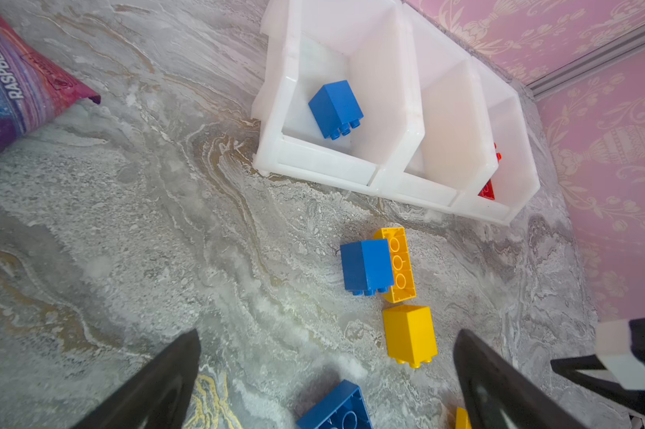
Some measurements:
> In the image from the wrist camera, what shift lines the gripper up on the blue lego at column 336, row 110, in cm? Don't use digits.
One centimetre to the right and four centimetres up
> How distant is the blue brick at column 367, row 263 from the gripper fingertips, in cm? Don't use digits.
Thirteen centimetres
> How far sideways must you move the gripper to be aligned with the yellow lego at column 409, row 326, in cm? Don't use digits.
Seven centimetres to the right
> After going 4 centimetres forward, am I still short of the yellow lego at column 409, row 326?
Yes
> How far away from the viewer does the blue lego at column 336, row 110 sit, in cm? Don't use digits.
Twenty-four centimetres
